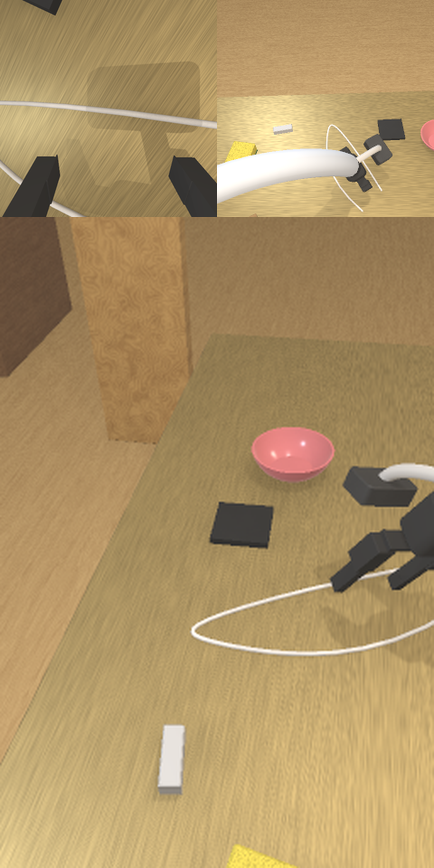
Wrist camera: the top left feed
Prompt: Tell me the distance between the camera and the point at (165,163). (Unit: cm) Reply in plain English.
Response: Depth: 10.6 cm.

Prompt: Check if the point at (40,44) is closer to camera than the point at (167,80).
Response: No

Prompt: Quick one: the point at (28,76) or the point at (128,96), which is farther out from the camera? Reply in plain English.
Response: The point at (28,76), by depth.

Prompt: How far into the scene is the point at (123,152), counting from the camera (cm)? Reply in plain English.
Response: It's about 11.4 cm away.

Prompt: Next, the distance between the point at (140,177) and the point at (165,163). (Unit: cm) Reply in plain English.
Response: 2.2 cm

